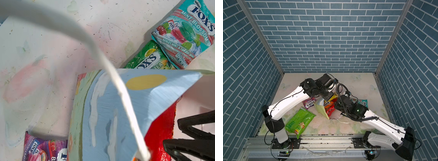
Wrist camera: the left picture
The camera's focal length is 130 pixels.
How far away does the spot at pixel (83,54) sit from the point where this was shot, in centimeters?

40.2 centimeters.

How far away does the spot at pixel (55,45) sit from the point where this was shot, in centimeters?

42.4 centimeters.

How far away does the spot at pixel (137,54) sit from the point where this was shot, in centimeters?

35.1 centimeters.

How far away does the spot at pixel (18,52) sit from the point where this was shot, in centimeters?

44.3 centimeters.

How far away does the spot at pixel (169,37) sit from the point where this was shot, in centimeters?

32.5 centimeters.

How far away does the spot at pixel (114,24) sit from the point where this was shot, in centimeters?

40.0 centimeters.

